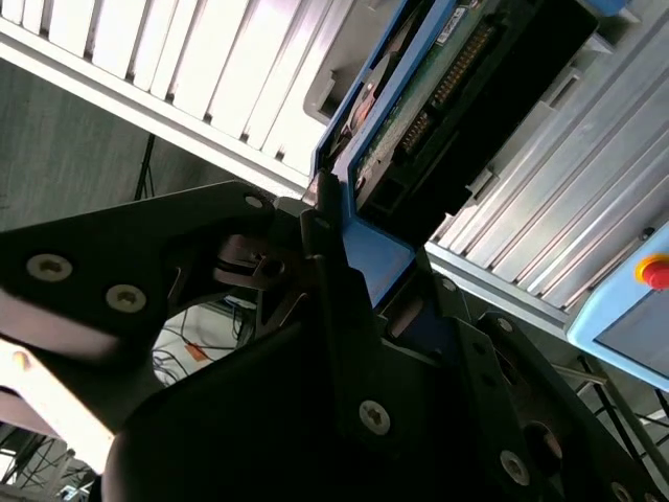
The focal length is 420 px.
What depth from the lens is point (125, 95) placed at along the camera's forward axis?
0.40 m

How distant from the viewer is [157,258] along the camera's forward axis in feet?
0.27

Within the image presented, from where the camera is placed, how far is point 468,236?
47.0 cm

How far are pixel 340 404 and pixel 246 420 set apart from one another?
0.050 ft

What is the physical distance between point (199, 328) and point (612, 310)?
1.29m

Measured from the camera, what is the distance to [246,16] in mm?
362

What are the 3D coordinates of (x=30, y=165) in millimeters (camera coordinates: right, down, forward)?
(-968, -262, 1311)

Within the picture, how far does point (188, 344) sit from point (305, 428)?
1539mm

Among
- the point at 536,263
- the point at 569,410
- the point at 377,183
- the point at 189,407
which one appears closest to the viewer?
the point at 189,407

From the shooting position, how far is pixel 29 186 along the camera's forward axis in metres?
1.35

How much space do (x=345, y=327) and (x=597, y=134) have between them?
431 millimetres

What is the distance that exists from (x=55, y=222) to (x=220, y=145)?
37.2cm

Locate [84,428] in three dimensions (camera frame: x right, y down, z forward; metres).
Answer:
(-0.039, 0.028, 0.064)

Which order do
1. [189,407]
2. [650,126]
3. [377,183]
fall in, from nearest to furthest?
[189,407] < [377,183] < [650,126]

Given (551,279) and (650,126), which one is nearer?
(650,126)

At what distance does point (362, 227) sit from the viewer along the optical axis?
0.430ft

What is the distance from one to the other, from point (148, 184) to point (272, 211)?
1.24 metres

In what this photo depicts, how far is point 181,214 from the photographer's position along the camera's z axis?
9.6cm

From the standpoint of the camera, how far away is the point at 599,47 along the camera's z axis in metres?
0.34

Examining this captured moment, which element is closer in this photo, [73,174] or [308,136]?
[308,136]

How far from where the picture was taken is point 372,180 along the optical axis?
13.4 cm

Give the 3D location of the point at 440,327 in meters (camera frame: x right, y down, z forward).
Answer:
(0.028, 0.021, 0.109)

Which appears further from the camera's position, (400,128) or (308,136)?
(308,136)
